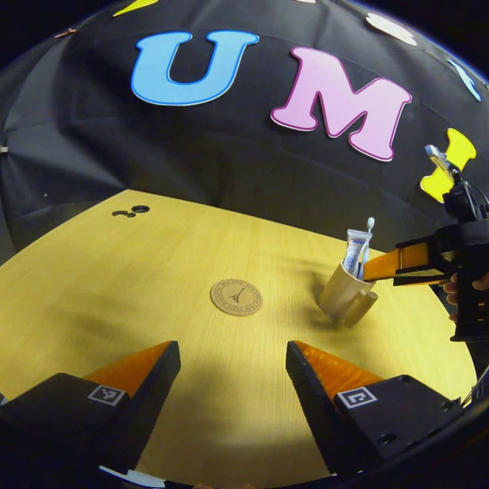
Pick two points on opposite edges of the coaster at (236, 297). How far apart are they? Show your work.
Physical size ≈ 9.0 cm
Edge pixels: (210, 297), (261, 297)
Apparent size = 261 - 210 = 51 px
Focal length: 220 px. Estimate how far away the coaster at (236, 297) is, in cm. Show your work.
Distance from the camera = focal length × physical size / apparent size = 220 × 9.0 / 51 = 38.8 cm
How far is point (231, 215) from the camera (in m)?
0.64
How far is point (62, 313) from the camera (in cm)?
23.4
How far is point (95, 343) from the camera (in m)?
0.22
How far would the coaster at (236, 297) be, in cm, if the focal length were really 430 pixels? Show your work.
Distance from the camera = focal length × physical size / apparent size = 430 × 9.0 / 51 = 75.9 cm
